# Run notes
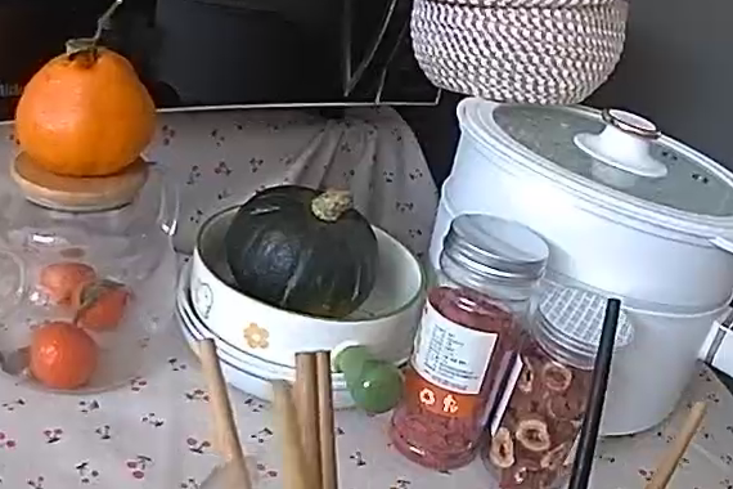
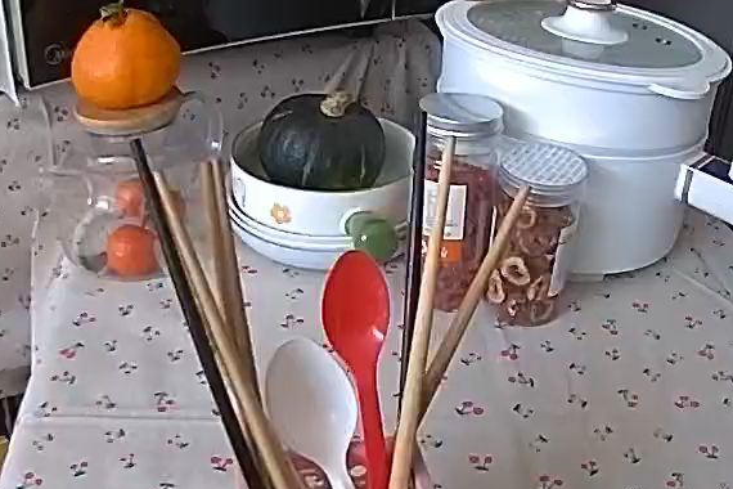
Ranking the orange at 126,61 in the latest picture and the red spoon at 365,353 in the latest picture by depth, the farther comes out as the orange.
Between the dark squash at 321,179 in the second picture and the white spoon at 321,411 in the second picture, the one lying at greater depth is the dark squash.
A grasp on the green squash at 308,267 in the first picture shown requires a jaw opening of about ten centimetres.
